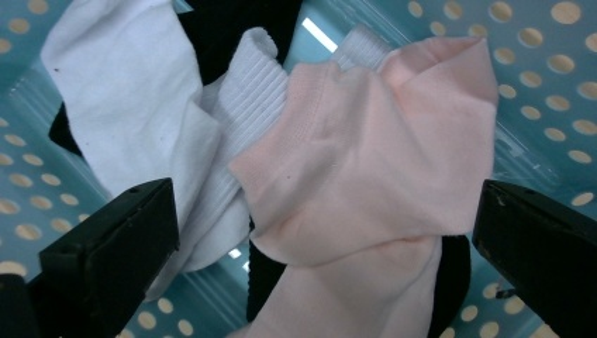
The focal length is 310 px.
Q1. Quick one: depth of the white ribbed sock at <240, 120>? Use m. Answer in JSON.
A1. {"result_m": 0.142}

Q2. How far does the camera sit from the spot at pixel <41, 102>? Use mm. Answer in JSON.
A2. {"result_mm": 183}

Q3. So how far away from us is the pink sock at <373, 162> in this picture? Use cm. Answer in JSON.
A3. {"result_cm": 13.2}

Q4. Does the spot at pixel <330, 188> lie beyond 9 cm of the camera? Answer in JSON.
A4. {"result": true}

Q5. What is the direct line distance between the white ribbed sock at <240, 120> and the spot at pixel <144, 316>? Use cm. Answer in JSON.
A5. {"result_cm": 9.9}

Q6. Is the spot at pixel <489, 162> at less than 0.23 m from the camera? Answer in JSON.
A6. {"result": true}

